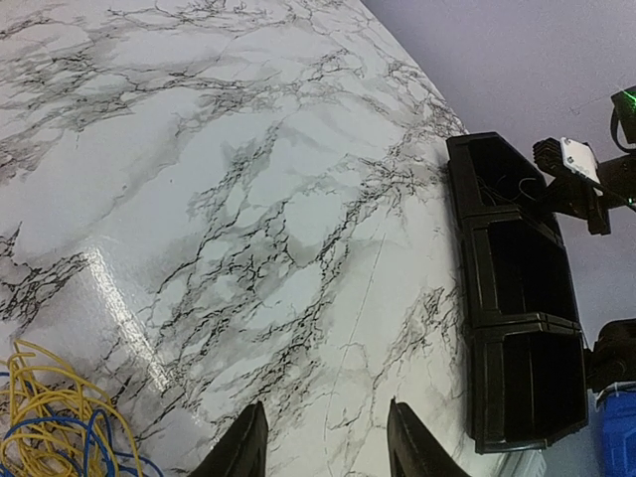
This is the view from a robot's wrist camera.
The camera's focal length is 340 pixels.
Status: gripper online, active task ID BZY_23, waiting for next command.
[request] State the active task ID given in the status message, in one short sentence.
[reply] The active task ID is BZY_23.
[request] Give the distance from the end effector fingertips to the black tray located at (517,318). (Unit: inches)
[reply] 10.1
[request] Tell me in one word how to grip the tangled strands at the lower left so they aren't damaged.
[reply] Gently
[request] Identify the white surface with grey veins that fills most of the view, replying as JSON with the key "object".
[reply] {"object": "marble-patterned tabletop"}
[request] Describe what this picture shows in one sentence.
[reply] A gripper's two dark fingertips reach over a white marble-patterned table with tangled yellow and blue strands at the lower left and a row of open black bins at the right edge.
